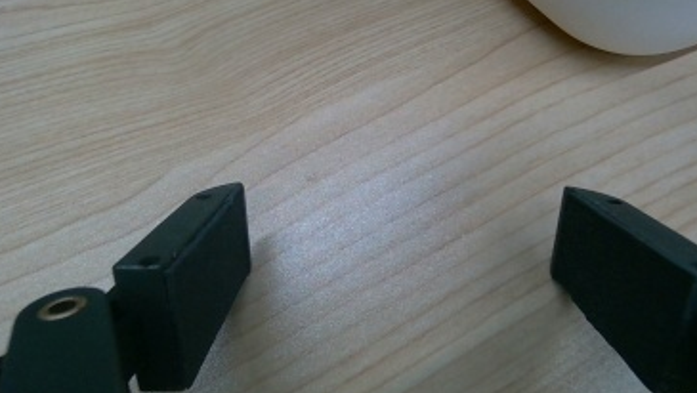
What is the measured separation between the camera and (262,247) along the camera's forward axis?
0.107m

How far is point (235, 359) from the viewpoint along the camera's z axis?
0.311ft

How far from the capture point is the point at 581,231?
7.9 cm

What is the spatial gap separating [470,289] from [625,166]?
0.061 m

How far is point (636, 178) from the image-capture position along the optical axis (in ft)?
0.374

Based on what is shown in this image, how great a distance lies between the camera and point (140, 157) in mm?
119

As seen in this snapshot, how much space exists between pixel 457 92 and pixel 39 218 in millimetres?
123

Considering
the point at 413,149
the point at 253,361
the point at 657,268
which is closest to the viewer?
the point at 657,268

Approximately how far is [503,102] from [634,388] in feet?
0.270

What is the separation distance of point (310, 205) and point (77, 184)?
2.54 inches

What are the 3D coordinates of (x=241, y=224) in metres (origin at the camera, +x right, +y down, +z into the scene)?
(-0.022, 0.006, 0.088)

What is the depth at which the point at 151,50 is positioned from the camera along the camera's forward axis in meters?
0.138

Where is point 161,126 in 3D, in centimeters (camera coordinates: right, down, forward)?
(-5.5, -2.1, 12.4)

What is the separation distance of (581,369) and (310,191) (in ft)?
0.255

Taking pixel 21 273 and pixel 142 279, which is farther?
pixel 21 273

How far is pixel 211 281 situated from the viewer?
0.076m

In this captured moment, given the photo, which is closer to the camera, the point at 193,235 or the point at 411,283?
the point at 193,235

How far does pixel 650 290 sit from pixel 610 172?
0.204 ft

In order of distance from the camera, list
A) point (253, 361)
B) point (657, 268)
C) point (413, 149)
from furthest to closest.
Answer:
point (413, 149) > point (253, 361) > point (657, 268)

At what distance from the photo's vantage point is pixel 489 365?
9.3cm

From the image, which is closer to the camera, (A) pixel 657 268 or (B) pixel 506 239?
(A) pixel 657 268

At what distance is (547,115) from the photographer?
124 mm

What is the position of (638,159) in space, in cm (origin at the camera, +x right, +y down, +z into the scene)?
(8.4, -1.1, 11.7)
